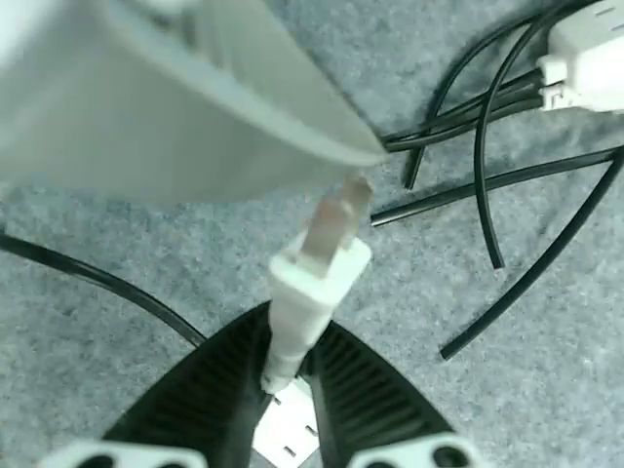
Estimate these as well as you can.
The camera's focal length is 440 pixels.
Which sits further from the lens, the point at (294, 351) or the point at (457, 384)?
point at (457, 384)
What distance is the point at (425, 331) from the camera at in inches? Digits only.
7.8
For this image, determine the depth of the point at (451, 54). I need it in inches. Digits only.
7.1
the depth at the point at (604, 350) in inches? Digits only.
8.1
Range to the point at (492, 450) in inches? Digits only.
8.2
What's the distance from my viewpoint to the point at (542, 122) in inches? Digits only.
7.4
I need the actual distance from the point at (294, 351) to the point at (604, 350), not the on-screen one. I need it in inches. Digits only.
6.6
